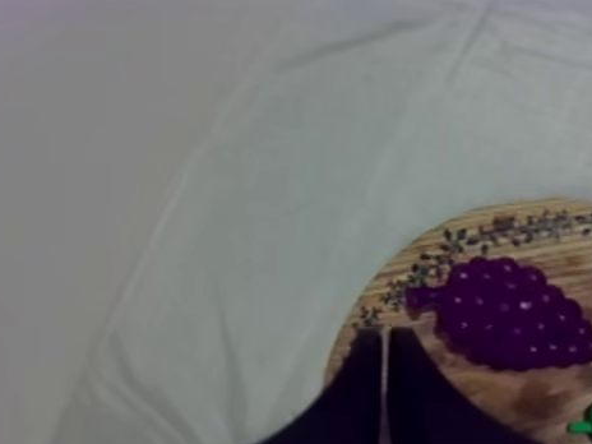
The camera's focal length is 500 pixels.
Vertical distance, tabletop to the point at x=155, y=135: 0.055 metres
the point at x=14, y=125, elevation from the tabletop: 0.191 metres
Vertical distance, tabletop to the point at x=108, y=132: 0.104 metres
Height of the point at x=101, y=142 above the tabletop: 0.105 metres
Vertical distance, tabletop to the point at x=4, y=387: 0.089 metres
